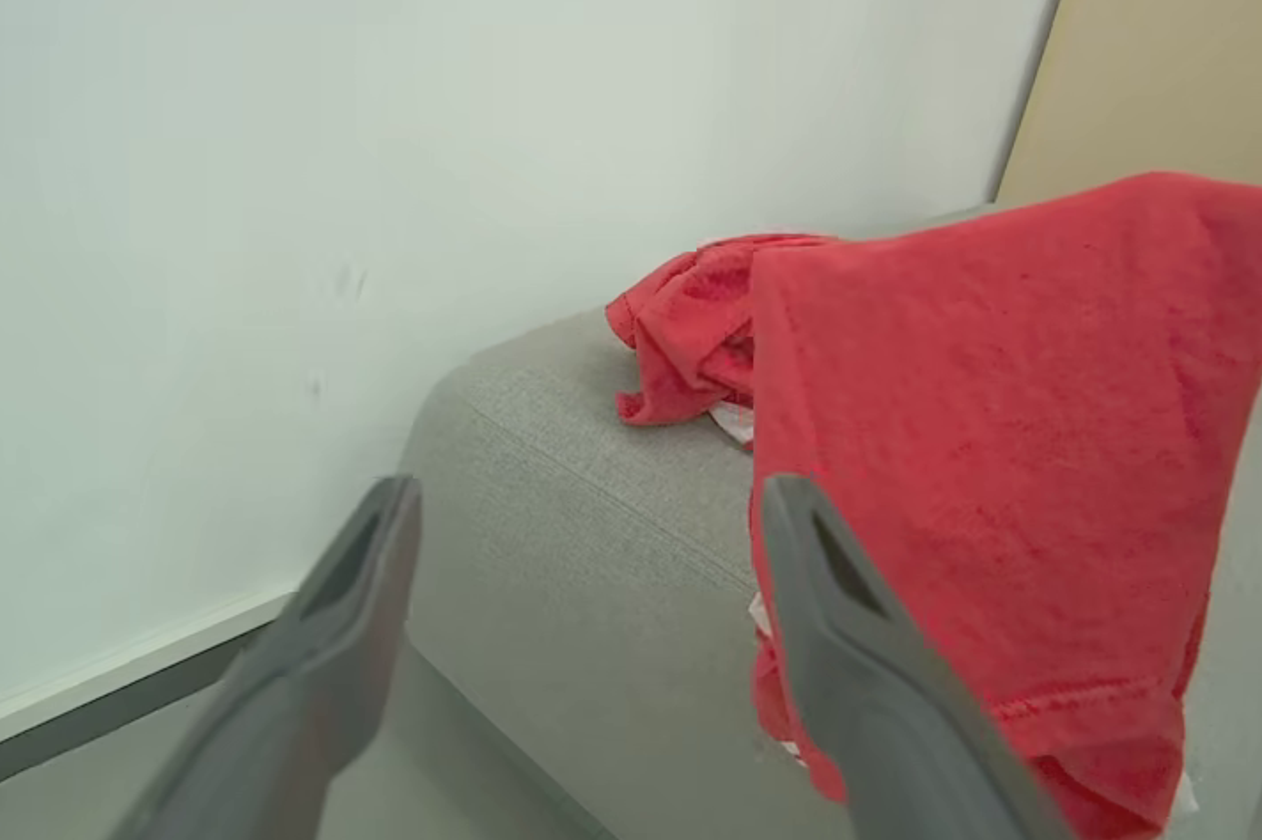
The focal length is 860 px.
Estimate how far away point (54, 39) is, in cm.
47.3
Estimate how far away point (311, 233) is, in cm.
63.9
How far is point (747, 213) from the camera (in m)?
1.026
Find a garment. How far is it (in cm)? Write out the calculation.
Position in the image: (1012, 358)
Edges: (758, 422), (1217, 534)
Apparent size = √((1217 − 758)² + (534 − 422)²) = 472 px
Real size ≈ 13.4 cm
Distance = focal length × real size ÷ apparent size = 860 × 13.4 ÷ 472 = 24.4 cm
